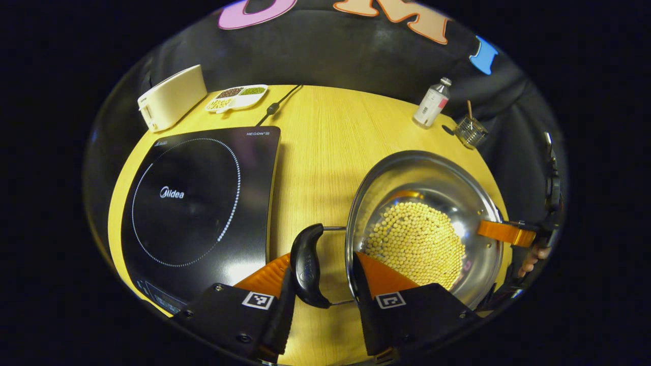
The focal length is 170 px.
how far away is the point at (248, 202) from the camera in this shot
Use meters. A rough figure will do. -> about 0.15 m
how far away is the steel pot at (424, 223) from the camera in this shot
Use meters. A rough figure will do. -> about 0.21 m
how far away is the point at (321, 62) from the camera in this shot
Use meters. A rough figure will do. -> about 0.34 m
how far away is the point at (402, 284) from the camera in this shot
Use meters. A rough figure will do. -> about 0.08 m
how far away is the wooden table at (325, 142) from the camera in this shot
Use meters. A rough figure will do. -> about 0.28 m
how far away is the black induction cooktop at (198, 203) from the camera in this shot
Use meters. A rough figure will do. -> about 0.14 m
